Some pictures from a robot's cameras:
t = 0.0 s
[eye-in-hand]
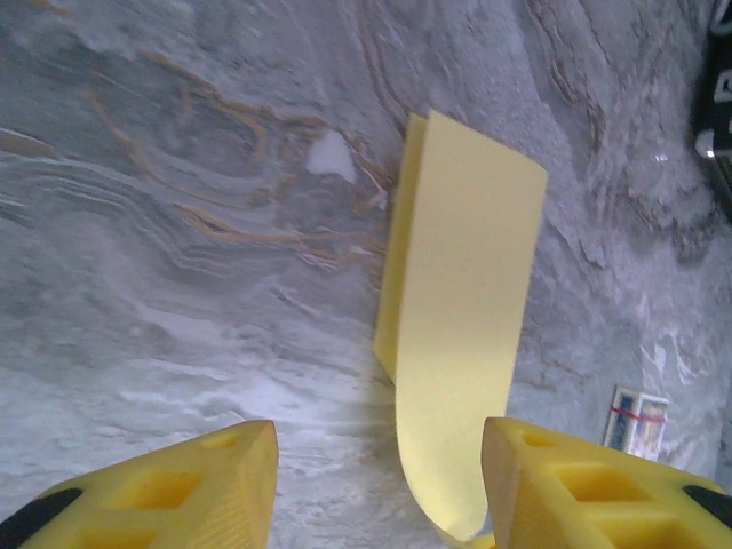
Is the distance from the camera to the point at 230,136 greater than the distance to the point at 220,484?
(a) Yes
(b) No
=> (a)
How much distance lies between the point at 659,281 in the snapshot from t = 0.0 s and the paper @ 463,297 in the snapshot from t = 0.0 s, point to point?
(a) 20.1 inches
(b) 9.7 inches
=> (b)
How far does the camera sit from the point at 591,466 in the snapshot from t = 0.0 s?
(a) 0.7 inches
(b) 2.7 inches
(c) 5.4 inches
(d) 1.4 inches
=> (b)
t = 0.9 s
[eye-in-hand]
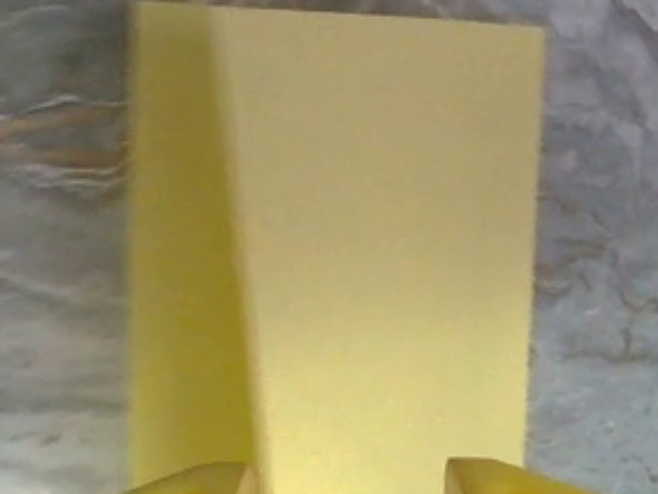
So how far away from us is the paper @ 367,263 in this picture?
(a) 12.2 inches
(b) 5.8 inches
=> (b)
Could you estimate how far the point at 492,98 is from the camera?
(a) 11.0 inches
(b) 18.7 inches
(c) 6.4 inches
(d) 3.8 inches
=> (c)
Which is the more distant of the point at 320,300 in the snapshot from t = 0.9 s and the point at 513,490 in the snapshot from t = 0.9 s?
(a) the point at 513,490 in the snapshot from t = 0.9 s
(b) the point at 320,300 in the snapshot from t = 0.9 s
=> (b)
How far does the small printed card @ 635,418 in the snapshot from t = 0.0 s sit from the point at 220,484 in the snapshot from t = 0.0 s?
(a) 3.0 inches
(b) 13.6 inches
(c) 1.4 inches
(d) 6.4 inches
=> (b)
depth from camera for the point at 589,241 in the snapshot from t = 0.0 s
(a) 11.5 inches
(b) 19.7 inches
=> (a)
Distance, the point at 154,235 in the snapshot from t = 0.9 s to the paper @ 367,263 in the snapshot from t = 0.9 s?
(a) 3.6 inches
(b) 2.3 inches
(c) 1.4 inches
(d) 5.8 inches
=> (c)
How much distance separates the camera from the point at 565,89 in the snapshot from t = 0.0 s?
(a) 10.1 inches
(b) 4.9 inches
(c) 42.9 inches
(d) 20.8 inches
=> (a)
